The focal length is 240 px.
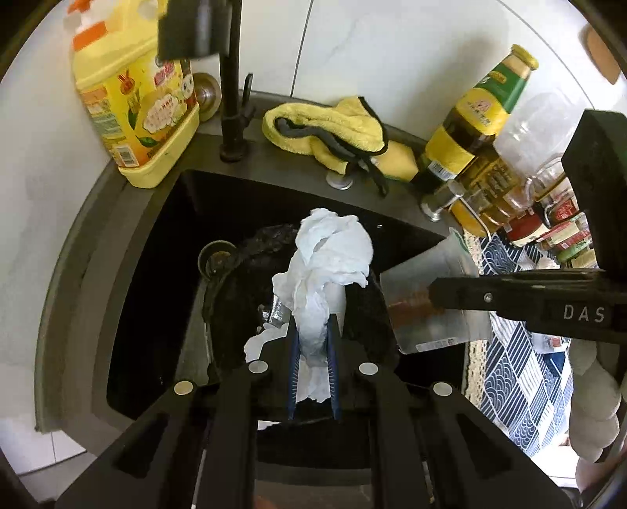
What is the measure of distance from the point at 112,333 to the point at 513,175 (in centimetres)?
49.5

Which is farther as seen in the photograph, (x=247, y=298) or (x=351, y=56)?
(x=247, y=298)

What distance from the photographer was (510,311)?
8.3 cm

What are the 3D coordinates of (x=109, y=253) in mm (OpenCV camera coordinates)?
(-237, -9, 205)

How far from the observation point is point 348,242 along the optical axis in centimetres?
11.8

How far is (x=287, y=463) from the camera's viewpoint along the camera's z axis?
0.17 meters

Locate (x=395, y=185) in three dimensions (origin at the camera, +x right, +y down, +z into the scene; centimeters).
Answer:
(11.5, -10.9, 31.9)

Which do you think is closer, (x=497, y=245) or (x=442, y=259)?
(x=442, y=259)

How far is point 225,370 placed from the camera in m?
0.25

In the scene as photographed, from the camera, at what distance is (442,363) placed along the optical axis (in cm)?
27.7

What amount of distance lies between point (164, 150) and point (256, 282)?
0.22 meters

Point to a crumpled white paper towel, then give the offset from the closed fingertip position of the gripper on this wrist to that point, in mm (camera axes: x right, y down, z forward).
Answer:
(329, 258), offset (7, -36, -19)

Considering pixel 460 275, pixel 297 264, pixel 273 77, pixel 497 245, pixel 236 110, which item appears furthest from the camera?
pixel 497 245

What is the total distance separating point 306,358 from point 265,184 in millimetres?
222

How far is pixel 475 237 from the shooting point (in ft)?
1.05

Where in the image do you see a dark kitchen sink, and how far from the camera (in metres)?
(129, 274), 0.205 metres

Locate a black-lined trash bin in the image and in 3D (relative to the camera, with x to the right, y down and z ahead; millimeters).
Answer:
(235, 297), at (-107, 48, 312)

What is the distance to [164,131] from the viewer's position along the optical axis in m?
0.20

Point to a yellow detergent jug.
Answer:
(133, 101)

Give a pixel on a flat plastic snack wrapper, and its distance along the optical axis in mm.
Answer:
(431, 274), 141 mm

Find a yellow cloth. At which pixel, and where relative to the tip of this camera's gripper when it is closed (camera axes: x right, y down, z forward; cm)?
(325,125), offset (1.4, -20.7, 14.0)

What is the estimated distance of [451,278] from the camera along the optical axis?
12.5cm

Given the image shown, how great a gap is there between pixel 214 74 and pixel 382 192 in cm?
30.5
